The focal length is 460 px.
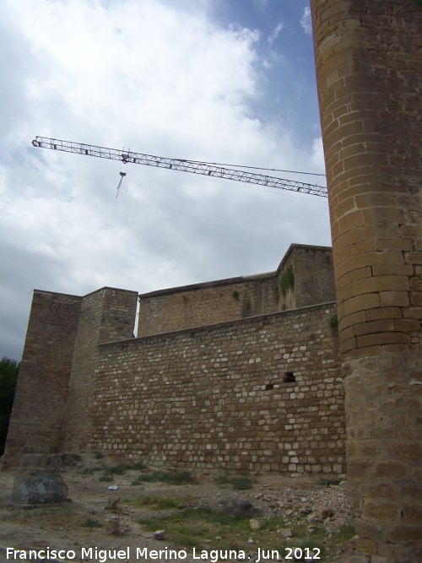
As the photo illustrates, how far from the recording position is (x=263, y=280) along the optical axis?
21266 mm

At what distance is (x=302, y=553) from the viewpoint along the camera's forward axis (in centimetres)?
617

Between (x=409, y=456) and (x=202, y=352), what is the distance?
969 centimetres

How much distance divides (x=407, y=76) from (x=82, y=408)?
1547 centimetres

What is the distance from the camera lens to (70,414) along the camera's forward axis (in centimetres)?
1830

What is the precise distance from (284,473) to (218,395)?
2.99 m

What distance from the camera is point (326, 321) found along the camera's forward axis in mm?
12156

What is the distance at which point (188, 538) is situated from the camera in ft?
22.4

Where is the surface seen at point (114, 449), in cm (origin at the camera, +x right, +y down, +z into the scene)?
(-319, 555, 1531)

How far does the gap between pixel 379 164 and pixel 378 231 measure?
100 centimetres

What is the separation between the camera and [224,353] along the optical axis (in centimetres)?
1385

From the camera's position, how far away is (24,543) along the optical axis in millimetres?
6137

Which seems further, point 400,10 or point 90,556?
point 400,10

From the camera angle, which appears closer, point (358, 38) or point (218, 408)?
point (358, 38)

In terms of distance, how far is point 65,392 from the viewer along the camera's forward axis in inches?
758

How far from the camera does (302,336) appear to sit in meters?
12.5

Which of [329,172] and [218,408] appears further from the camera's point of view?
[218,408]

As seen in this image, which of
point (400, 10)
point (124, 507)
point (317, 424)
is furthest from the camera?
point (317, 424)

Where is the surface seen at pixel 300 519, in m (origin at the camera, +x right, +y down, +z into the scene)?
(1.50, 4.00, 7.78)

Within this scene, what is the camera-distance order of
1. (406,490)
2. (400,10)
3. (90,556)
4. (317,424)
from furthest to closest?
(317,424), (400,10), (90,556), (406,490)

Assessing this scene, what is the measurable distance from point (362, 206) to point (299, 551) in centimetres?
468

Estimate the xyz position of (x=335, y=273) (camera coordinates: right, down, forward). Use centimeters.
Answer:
(172, -11, 641)

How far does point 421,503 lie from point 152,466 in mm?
10299
